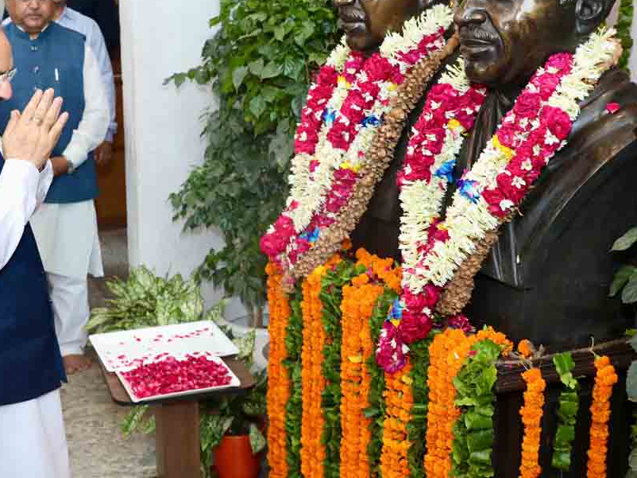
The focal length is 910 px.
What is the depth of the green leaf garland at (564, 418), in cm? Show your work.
Edge pixels: (566, 352), (565, 470)
Real size ≈ 27.7 cm
Size in pixels = √((566 - 565)² + (470 - 352)²) = 118 px
Depth = focal length × real size / size in pixels = 910 × 27.7 / 118 = 213.6 cm
